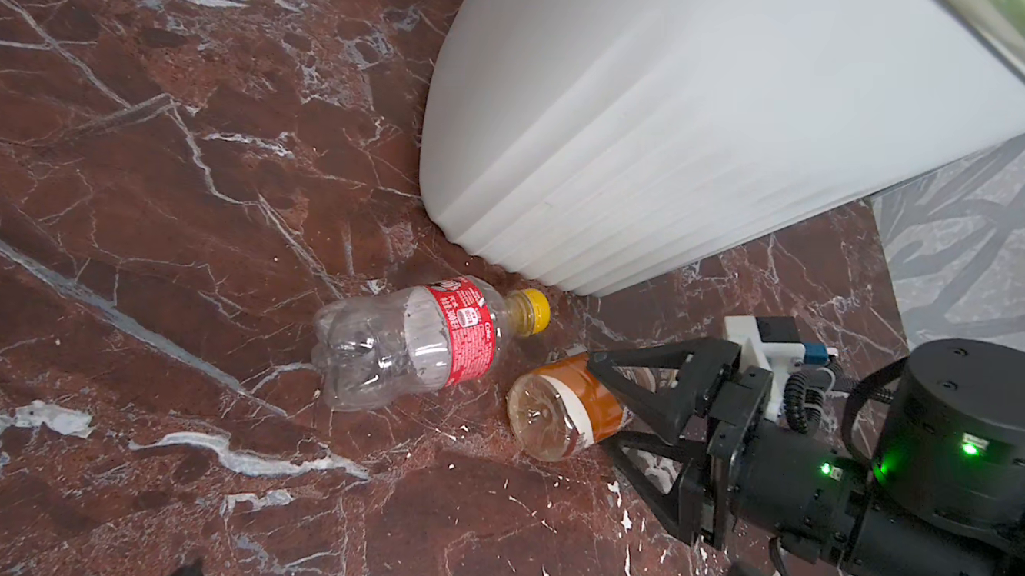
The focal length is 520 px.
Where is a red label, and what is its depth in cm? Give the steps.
Position in the image: (459, 297)
Edge pixels: (455, 279), (475, 378)
Size in pixels = √((475 - 455)² + (378 - 279)²) = 101 px
True size ≈ 5.8 cm
Distance = focal length · true size / size in pixels = 520 · 5.8 / 101 = 29.9 cm
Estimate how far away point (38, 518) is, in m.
0.239
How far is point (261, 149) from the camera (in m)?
0.346
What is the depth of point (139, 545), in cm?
25.3
